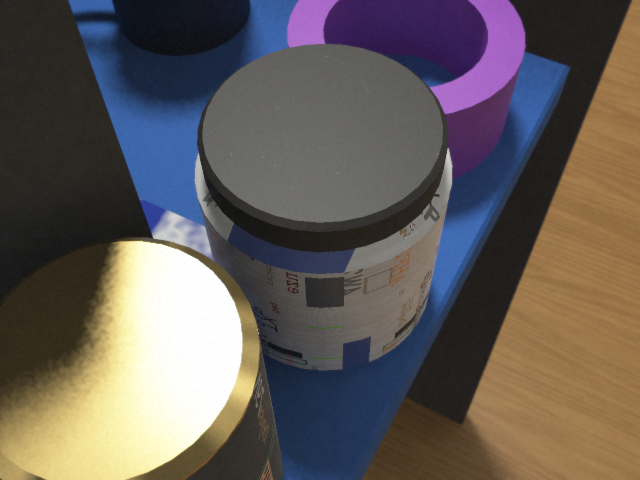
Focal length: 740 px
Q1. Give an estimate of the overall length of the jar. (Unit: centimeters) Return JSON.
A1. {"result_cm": 12.3}

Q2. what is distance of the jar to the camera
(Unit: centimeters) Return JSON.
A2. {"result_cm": 22.4}

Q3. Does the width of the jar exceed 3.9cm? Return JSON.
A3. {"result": true}

